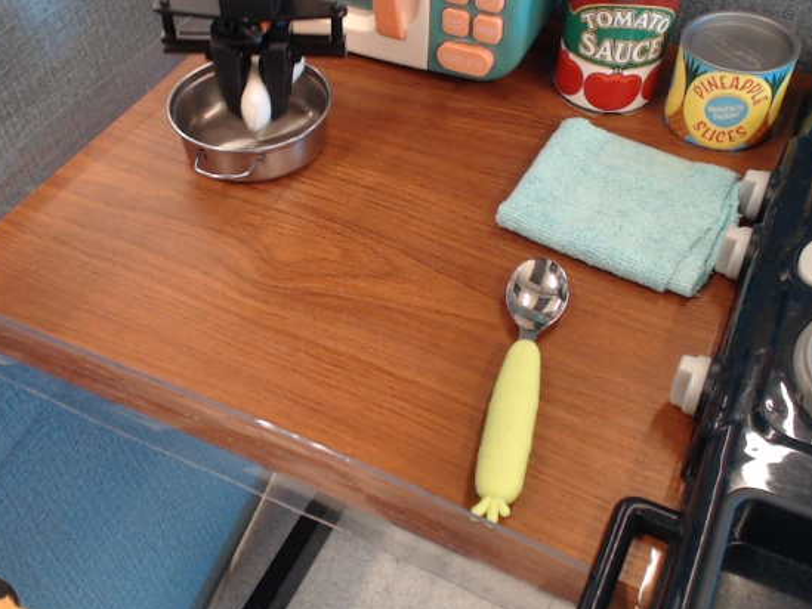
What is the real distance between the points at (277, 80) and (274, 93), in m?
0.010
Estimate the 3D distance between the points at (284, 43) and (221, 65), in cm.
3.8
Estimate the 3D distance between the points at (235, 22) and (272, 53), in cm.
2.5
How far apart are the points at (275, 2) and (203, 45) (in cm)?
4.9
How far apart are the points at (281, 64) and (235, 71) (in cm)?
2.6
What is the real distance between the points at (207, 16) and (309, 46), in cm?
5.6
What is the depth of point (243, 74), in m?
0.517
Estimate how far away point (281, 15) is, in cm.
47.6
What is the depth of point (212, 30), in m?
0.485
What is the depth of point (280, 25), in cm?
48.9
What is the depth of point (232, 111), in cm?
51.5
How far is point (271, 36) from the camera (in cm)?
49.5
